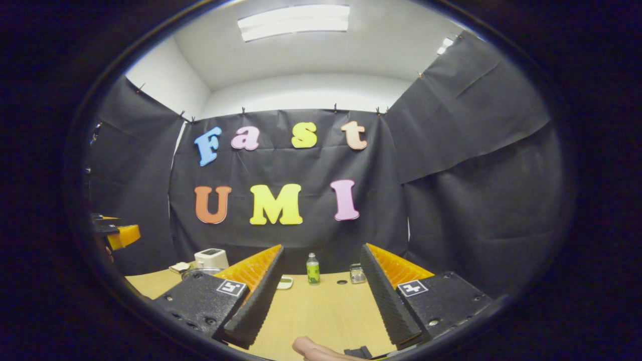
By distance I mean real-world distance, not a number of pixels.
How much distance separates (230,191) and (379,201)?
105.1 cm

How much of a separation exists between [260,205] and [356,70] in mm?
2535

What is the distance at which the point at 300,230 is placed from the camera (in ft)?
3.28

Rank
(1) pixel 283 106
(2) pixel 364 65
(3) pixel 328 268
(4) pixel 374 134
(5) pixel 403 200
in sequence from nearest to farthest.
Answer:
(3) pixel 328 268 < (5) pixel 403 200 < (4) pixel 374 134 < (1) pixel 283 106 < (2) pixel 364 65

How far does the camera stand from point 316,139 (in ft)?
3.99

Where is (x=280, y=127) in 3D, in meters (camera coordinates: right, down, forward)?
(-0.342, -0.534, 1.216)

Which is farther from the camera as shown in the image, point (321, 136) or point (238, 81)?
point (238, 81)

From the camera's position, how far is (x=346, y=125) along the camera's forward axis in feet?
4.10

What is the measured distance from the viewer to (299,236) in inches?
38.69

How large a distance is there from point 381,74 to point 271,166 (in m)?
2.40

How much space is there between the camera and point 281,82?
1.85 m

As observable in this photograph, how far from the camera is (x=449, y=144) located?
639mm

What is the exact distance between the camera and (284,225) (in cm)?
100.8

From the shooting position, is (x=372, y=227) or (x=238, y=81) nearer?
(x=372, y=227)

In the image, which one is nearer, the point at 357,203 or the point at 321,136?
the point at 357,203

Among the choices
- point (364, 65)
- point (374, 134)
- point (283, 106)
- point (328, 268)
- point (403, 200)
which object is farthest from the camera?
point (364, 65)

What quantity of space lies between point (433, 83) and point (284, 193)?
4.429ft

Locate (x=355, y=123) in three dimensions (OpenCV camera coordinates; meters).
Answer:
(0.283, -0.587, 1.261)

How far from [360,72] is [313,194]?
2.34m

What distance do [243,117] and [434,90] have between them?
4.931 feet

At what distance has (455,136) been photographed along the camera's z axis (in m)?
0.58

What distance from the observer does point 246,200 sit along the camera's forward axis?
1024 mm

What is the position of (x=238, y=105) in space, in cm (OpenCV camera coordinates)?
(-108.6, -116.7, 165.9)
